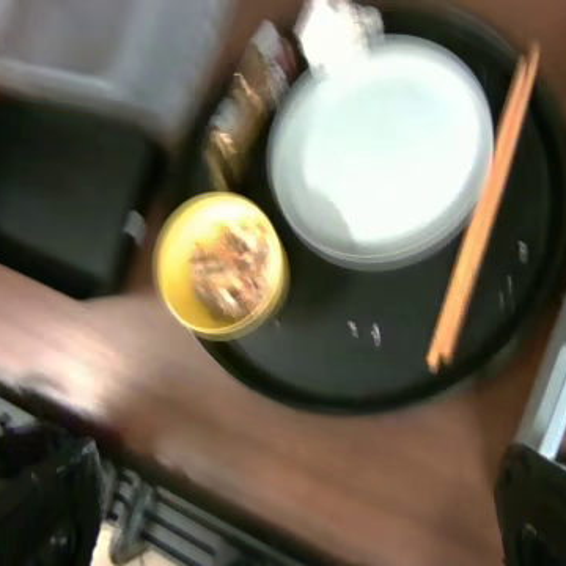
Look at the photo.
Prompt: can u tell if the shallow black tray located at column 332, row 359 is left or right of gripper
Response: The shallow black tray located at column 332, row 359? right.

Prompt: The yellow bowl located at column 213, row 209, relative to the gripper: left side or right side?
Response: The answer is left.

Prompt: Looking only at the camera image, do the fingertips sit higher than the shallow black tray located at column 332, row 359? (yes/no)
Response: No.

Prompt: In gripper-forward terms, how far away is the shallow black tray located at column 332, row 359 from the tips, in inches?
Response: 12in.

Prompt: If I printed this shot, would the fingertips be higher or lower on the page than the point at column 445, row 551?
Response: In the shot, the fingertips appear higher than the point at column 445, row 551.

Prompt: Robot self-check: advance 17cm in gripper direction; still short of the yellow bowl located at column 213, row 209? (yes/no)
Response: yes

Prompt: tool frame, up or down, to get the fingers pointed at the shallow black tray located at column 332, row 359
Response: You'd move down.

